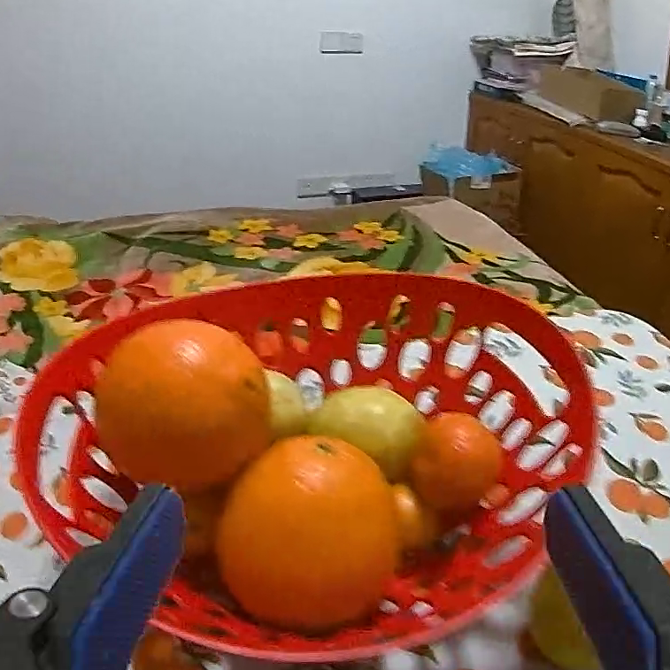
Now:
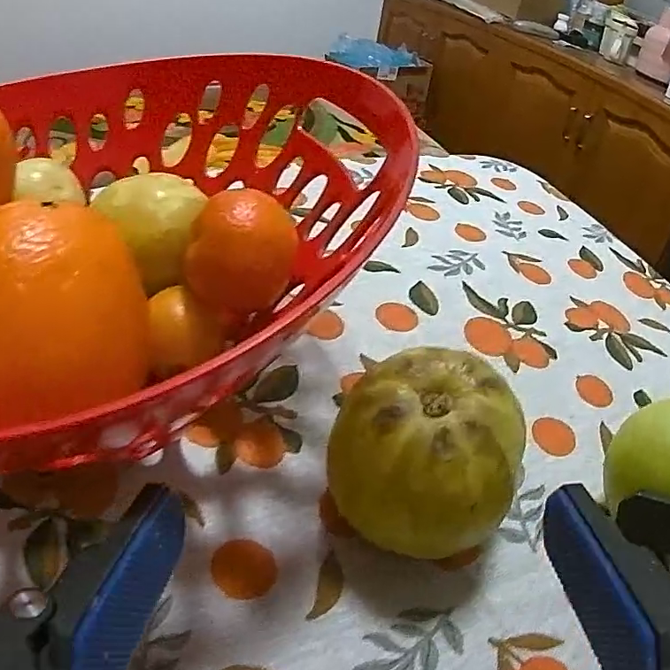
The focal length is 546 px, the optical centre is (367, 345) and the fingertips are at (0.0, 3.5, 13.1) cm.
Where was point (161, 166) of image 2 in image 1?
[362, 370]
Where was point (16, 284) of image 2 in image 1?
[316, 518]
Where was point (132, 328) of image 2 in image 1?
[392, 538]
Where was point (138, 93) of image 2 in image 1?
[332, 302]
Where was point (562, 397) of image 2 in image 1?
out of view
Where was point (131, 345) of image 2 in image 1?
[392, 552]
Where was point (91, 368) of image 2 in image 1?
[373, 572]
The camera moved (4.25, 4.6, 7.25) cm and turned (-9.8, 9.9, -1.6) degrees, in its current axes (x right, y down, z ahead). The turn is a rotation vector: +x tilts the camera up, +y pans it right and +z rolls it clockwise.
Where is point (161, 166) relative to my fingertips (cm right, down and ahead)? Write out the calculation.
Match in image 1: (362, 370)
Lens distortion: too large to triangulate
Estimated depth ≈ 24.9 cm
Right of the camera ≈ -10.3 cm
Down from the camera ≈ -9.0 cm
Offset = (right, down, depth) − fingertips = (-10.3, -9.0, 24.9) − (0.0, 3.5, 13.1) = (-10.3, -12.5, 11.8) cm
Between the fingers? no
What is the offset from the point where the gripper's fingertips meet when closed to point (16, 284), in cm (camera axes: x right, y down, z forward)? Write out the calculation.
Match in image 1: (316, 518)
Lens distortion: too large to triangulate
Estimated depth ≈ 12.4 cm
Right of the camera ≈ -9.4 cm
Down from the camera ≈ -1.6 cm
Offset = (right, down, depth) − fingertips = (-9.4, -1.6, 12.4) − (0.0, 3.5, 13.1) = (-9.4, -5.1, -0.7) cm
Between the fingers? no
